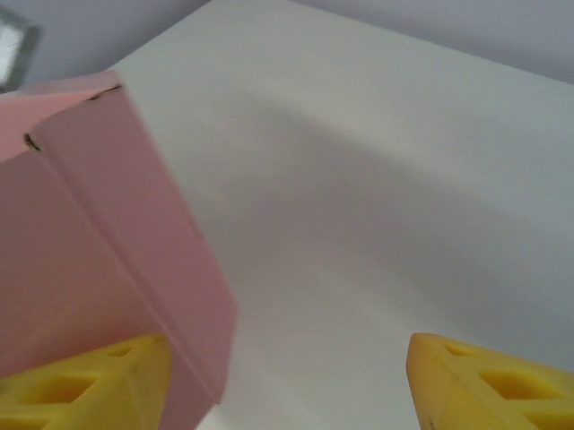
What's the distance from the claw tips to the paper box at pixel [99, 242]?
5.6 centimetres.
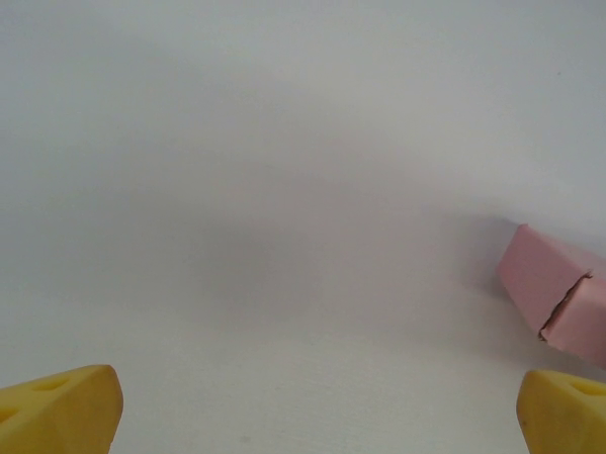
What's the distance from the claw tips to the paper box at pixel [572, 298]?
15.9 centimetres.
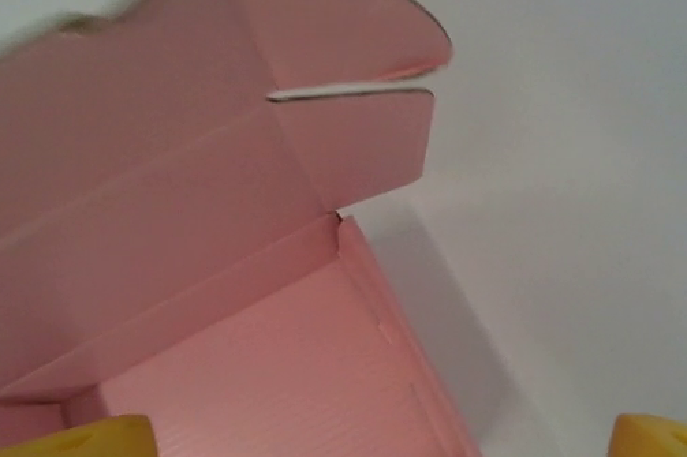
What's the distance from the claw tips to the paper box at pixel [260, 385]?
14.7 centimetres.
